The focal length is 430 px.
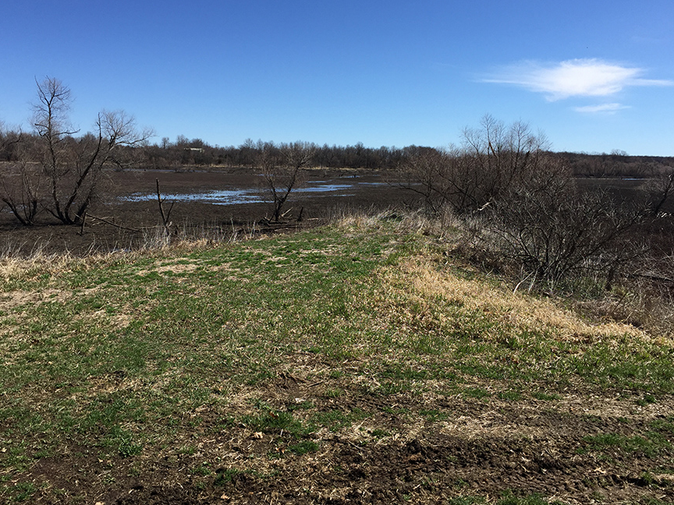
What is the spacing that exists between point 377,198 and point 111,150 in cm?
2712

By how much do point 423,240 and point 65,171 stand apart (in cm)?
2242

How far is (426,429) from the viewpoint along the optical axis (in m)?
4.74

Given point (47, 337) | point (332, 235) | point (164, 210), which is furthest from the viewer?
point (164, 210)

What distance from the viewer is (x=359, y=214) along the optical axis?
24.9 metres

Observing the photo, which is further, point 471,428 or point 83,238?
point 83,238

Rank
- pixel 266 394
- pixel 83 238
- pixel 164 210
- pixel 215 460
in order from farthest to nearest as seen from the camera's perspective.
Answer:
pixel 164 210
pixel 83 238
pixel 266 394
pixel 215 460

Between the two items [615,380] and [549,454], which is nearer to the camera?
[549,454]

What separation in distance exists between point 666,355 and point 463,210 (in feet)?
64.6

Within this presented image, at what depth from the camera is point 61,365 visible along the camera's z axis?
19.8 feet

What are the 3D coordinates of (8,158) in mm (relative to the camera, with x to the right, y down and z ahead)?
(-22416, -6412, 29119)

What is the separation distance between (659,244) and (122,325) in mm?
33058

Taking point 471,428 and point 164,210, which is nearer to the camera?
point 471,428

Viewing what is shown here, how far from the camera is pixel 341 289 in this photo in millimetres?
9852

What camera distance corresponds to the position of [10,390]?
5.34m

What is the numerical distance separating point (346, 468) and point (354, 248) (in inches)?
429

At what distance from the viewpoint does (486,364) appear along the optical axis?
21.4 ft

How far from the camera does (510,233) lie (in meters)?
14.1

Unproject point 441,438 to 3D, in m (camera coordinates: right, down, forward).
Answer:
(1.11, 1.97, 4.58)

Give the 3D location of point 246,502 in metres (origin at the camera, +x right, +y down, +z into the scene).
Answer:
(-0.77, 2.13, 3.67)

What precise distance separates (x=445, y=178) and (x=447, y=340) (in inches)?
858

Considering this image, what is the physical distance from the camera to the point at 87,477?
12.9 ft

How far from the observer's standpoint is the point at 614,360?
6705mm
